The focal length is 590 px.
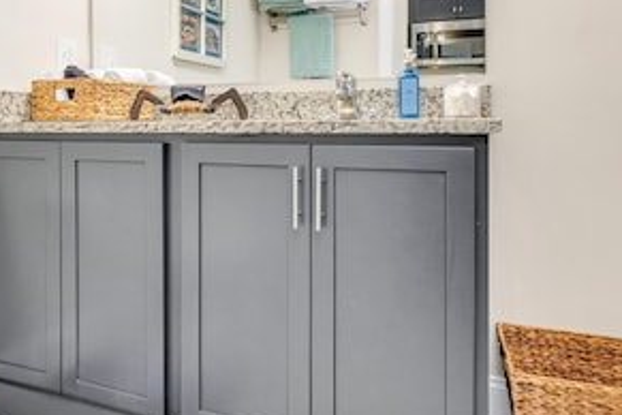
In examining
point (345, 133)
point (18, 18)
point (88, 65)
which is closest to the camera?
point (345, 133)

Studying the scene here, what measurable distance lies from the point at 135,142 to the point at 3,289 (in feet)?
2.11

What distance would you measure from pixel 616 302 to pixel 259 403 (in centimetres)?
102

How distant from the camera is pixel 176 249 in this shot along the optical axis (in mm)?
1501

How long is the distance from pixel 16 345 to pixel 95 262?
0.39 meters

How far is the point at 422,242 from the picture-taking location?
1347 millimetres

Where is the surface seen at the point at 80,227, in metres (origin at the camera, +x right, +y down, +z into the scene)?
(-0.64, 0.06, 1.56)

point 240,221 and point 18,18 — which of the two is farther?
point 18,18

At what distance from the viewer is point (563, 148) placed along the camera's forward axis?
71.6 inches

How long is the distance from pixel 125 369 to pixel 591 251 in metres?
1.30

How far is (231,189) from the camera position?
1.44m

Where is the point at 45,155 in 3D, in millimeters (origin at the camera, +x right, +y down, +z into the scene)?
(-749, -142, 1556)

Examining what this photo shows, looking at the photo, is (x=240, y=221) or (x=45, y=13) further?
(x=45, y=13)

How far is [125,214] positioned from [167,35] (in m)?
0.88

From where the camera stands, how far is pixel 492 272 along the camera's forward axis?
1.91 meters

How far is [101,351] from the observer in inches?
62.1

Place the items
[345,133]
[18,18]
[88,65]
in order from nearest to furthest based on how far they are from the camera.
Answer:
[345,133]
[18,18]
[88,65]

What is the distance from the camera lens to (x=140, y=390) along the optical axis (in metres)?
1.56

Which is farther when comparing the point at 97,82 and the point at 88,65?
the point at 88,65

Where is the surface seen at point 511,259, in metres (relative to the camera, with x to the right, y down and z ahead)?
(0.55, 0.14, 1.90)

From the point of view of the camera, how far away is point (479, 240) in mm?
1316

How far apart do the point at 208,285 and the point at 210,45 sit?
97 cm

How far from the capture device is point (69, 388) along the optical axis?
161 cm
